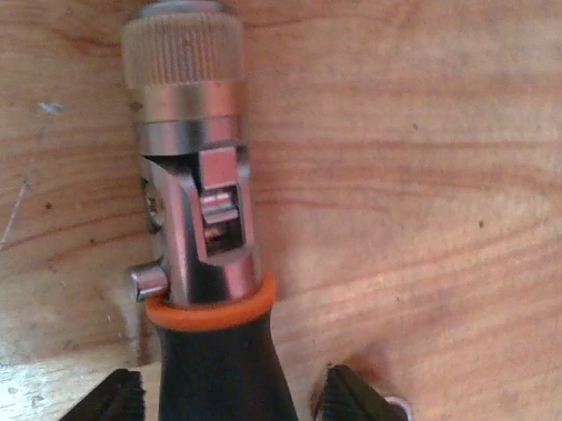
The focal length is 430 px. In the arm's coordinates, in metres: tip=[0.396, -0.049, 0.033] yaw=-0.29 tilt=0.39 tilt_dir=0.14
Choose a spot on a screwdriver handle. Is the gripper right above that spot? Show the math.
Screwdriver handle: pixel (224, 409)
Spot straight below the gripper: (234, 387)
Gap right in the image: about -0.007 m
Gap up in the image: about 0.004 m
Image right, in the arm's axes = (cos(yaw), sin(yaw)) = (cos(-0.29), sin(-0.29)) = (0.958, -0.286)
Image up, in the arm's axes = (-sin(yaw), cos(yaw)) = (0.286, 0.958)
Move = gap right * image right + gap up * image up = -0.007 * (0.958, -0.286) + 0.004 * (0.286, 0.958) = (-0.006, 0.006) m
New position = tip + move = (0.396, -0.049) + (-0.006, 0.006) = (0.390, -0.043) m
Distance to move = sqrt((-0.006)^2 + 0.006^2) = 0.008 m
Lined up (within 0.02 m)? 0.008 < 0.02, so yes
